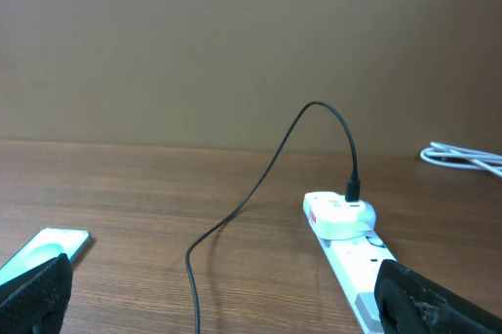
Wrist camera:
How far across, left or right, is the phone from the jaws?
20.3 cm to the left
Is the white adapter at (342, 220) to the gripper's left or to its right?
right
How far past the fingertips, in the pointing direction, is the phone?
22.6 cm
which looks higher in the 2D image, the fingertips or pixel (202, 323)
the fingertips
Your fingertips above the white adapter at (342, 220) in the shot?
no
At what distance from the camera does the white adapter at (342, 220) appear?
34.6 cm
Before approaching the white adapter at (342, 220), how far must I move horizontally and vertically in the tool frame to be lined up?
12.9 cm to the right, then 13.6 cm down
